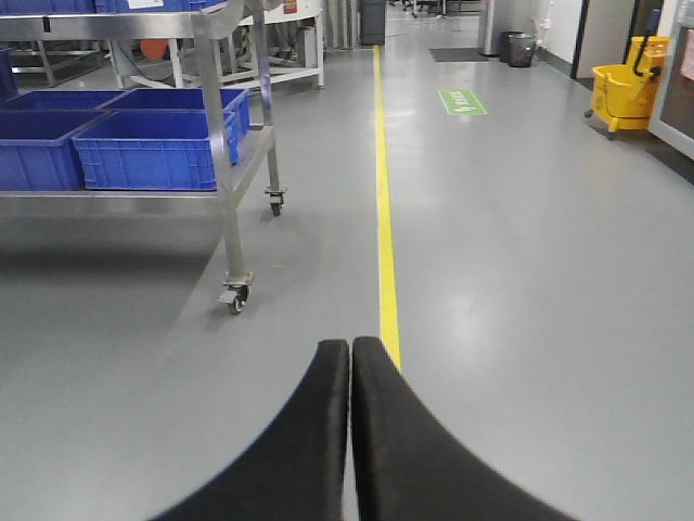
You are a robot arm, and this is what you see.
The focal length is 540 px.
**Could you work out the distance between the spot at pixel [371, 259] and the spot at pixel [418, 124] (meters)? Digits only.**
1.792

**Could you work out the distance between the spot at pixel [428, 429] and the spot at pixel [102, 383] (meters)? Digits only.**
1.563

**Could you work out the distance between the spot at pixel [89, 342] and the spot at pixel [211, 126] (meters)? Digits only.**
0.743

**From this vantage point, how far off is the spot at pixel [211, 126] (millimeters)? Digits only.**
1474

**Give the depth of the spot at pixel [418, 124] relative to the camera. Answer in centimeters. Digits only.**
353.2

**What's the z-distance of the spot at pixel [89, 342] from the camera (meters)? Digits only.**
1.607

